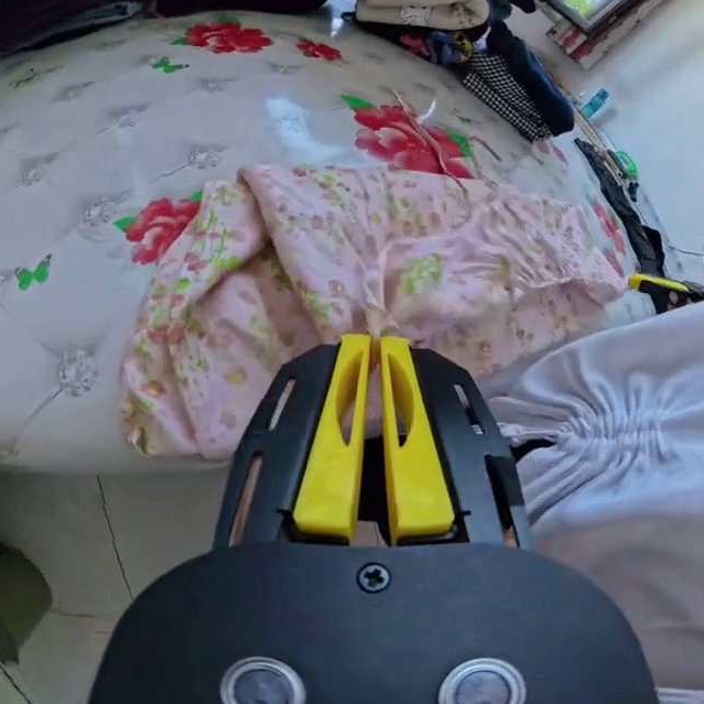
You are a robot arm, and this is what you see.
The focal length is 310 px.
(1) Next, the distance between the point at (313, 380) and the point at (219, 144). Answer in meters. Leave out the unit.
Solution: 0.333
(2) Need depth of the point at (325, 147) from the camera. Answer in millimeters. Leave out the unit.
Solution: 337
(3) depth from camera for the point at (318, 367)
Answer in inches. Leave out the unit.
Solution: 4.1
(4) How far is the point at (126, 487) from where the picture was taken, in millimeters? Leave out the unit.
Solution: 197
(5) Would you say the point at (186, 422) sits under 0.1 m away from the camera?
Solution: no
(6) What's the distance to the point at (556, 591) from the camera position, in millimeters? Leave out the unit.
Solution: 40
